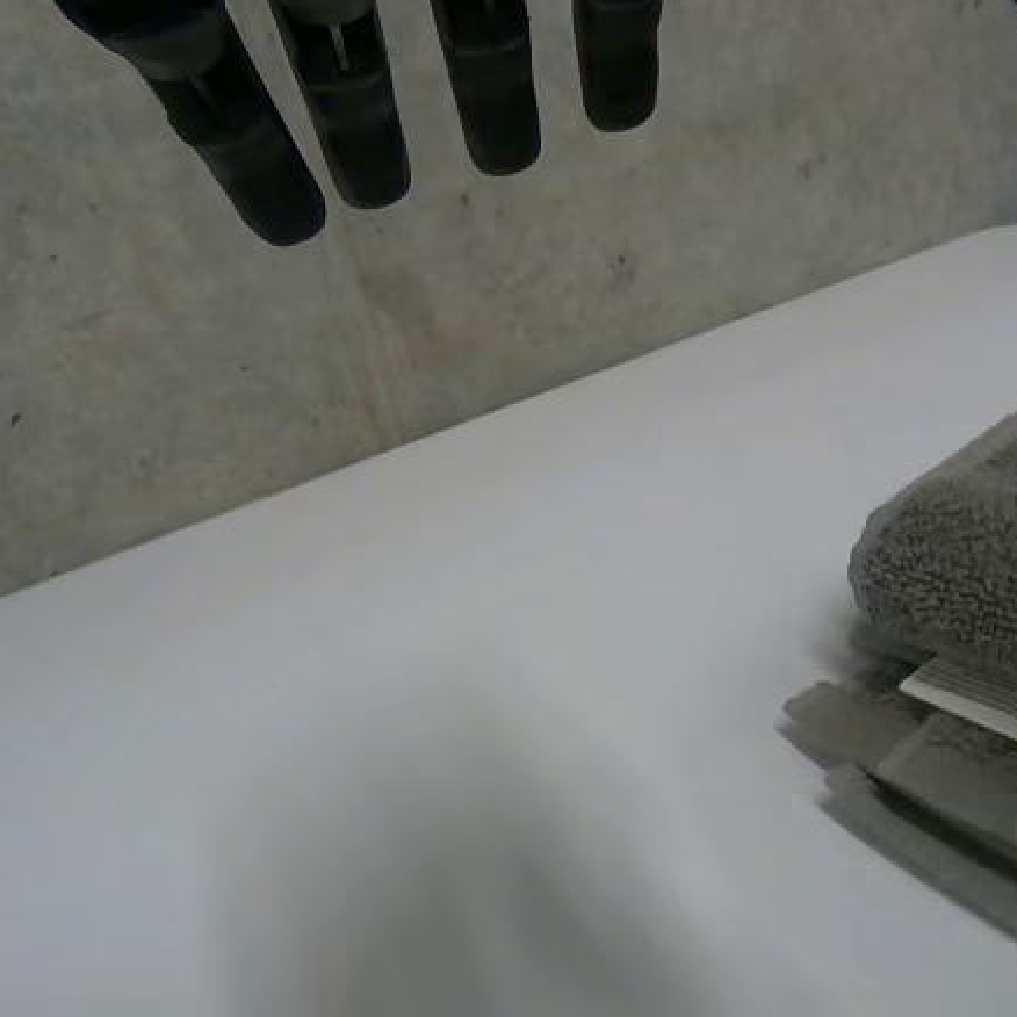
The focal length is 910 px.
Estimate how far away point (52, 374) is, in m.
0.538
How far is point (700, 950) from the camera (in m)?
0.228
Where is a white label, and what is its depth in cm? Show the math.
Location: (987, 697)
Edges: (975, 722), (993, 669)
Apparent size = √((993 − 975)² + (722 − 669)²) = 56 px
True size ≈ 1.6 cm
Distance from the camera = focal length × true size ÷ apparent size = 910 × 1.6 ÷ 56 = 26.0 cm
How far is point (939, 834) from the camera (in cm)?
23.5
